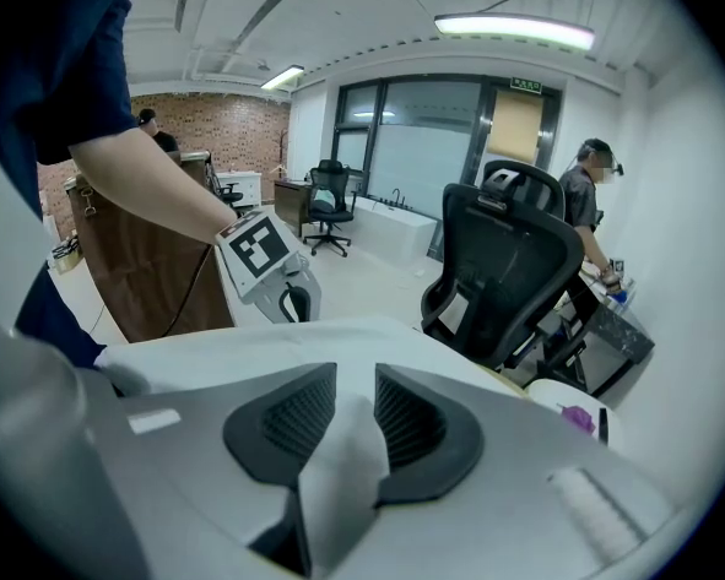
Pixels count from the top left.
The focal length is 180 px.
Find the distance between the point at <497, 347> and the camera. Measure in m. The camera is 0.60 metres from the point at <497, 347>.
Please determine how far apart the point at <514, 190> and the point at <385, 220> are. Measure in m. It's about 1.81 metres.
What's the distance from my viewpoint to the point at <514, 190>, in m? Approximately 0.38 metres.
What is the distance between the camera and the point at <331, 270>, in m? 1.97 metres or so.
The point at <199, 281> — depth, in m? It's 0.47 metres away.
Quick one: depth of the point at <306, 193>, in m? Roughly 2.10 metres.
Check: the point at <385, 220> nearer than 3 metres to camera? Yes
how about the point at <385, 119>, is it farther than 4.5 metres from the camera No
